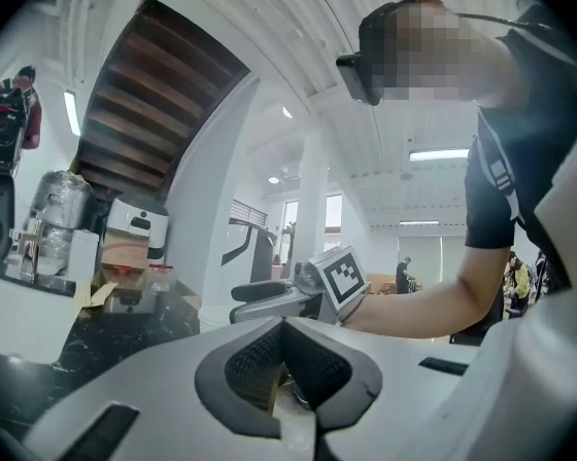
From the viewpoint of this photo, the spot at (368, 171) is 2.7 m away.
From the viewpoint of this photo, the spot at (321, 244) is 1.5 m away.
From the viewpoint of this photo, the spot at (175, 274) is 1.1 m away.
